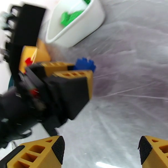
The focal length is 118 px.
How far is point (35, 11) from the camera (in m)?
0.074
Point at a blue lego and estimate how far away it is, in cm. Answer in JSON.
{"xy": [84, 65], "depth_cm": 17.4}
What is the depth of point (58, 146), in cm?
7.5
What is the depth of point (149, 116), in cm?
14.6
